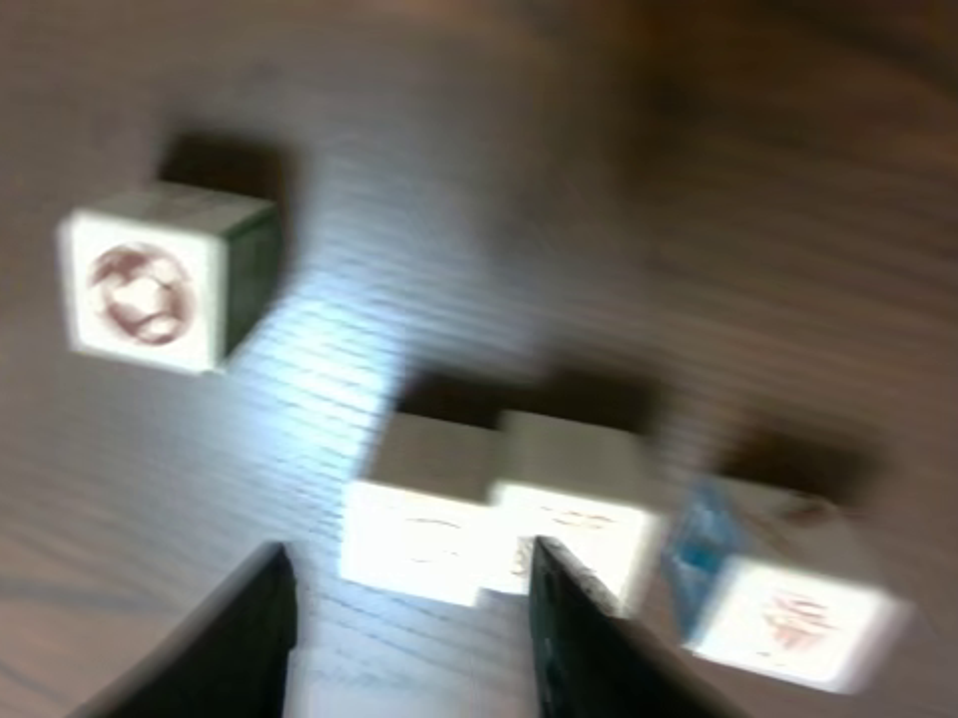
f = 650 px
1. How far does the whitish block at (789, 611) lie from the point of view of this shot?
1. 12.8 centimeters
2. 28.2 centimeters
1
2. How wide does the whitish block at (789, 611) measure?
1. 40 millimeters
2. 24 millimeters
1
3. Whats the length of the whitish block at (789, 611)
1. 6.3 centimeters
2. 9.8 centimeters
1
